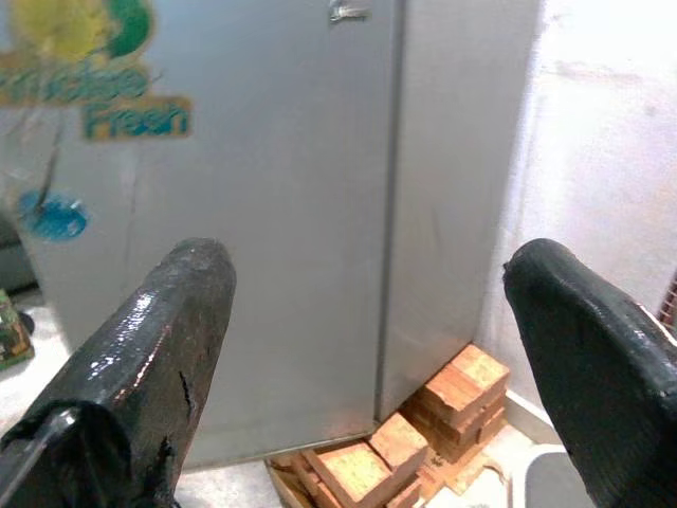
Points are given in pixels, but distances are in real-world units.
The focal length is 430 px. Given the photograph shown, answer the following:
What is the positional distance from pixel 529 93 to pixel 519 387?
0.659 meters

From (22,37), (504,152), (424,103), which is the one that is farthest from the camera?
(504,152)

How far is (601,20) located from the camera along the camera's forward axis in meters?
0.663

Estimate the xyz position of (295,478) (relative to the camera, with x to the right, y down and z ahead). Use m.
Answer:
(-0.092, 0.487, 0.907)

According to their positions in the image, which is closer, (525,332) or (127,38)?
(525,332)

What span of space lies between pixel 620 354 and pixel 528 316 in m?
0.026

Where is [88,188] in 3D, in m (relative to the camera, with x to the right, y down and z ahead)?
(-0.277, -0.069, 0.466)

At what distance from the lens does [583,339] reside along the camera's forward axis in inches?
2.86

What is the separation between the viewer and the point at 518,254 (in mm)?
98

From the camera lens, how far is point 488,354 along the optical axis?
104.2 centimetres

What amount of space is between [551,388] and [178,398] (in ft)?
0.226

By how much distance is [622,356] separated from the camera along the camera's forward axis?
6.4 centimetres

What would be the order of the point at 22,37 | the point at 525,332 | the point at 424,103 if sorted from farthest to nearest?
the point at 424,103 → the point at 22,37 → the point at 525,332

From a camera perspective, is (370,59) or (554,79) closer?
(370,59)

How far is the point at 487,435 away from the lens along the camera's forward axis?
993 millimetres

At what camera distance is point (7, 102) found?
0.408 m

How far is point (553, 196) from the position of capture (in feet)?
2.639

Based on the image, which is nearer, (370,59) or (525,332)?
(525,332)

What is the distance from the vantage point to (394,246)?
2.138ft

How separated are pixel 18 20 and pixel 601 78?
30.85 inches

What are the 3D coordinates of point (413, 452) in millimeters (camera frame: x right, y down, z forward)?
(140, 377, 796)

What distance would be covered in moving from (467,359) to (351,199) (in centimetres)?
58.5

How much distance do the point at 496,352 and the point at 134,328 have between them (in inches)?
42.27
